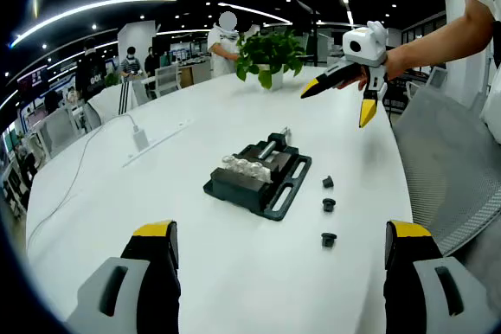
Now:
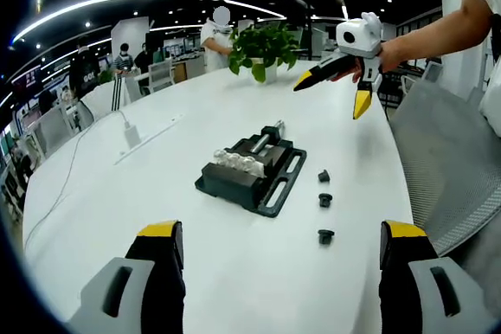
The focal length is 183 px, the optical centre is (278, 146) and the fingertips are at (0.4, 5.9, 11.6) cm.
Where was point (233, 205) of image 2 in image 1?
[240, 208]
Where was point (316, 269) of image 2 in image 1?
[318, 271]
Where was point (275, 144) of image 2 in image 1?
[281, 151]
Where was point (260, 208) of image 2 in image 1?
[266, 211]
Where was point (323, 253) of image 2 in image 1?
[326, 256]
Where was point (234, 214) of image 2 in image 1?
[240, 217]
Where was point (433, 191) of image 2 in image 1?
[434, 195]
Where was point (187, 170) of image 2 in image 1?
[195, 174]
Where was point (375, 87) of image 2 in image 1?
[381, 96]
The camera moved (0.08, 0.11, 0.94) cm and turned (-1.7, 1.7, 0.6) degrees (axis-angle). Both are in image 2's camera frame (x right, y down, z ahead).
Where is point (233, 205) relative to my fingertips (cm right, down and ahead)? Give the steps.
Match in image 1: (240, 208)
Lens distortion: small
Without the rotation = (240, 208) rotated by (1.7, -1.7, -0.6) degrees = (235, 203)
Shift in x = 235 - 233 = 2 px, too small to triangulate
Depth by eye ≈ 23.1 cm
Right of the camera ≈ -6.1 cm
Down from the camera ≈ 7.9 cm
From the fingertips = (right, down, depth) - fingertips = (-6.1, 7.9, 23.1) - (0.4, 5.9, 11.6) = (-6.5, 2.0, 11.5) cm
Is that point where the fingertips would close? no
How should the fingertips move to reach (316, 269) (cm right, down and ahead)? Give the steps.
Match in image 1: (318, 271)
Lens distortion: too large to triangulate
Depth by eye ≈ 15.4 cm
Right of the camera ≈ 3.9 cm
Down from the camera ≈ 12.6 cm
From the fingertips = (right, down, depth) - fingertips = (3.9, 12.6, 15.4) - (0.4, 5.9, 11.6) = (3.5, 6.7, 3.8) cm
Is that point where the fingertips would close? no
